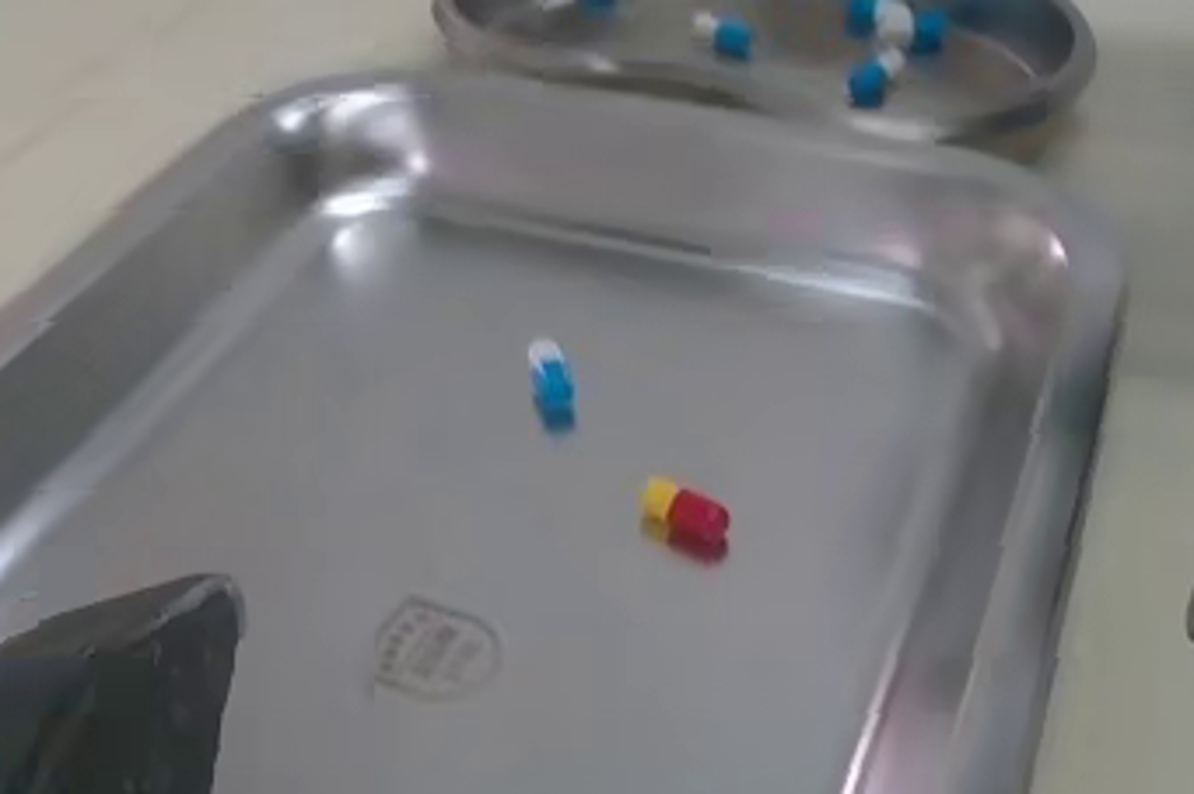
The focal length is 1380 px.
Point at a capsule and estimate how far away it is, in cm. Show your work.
Position in the image: (688, 522)
Opposite edges: (641, 497), (726, 539)
Span in the image = sqrt((726 - 641)^2 + (539 - 497)^2) = 95 px
Real span: about 1.8 cm
Distance = focal length * real span / span in the image = 1380 * 1.8 / 95 = 26.1 cm
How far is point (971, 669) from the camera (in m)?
0.198
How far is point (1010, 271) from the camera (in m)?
0.286
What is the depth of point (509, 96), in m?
0.326
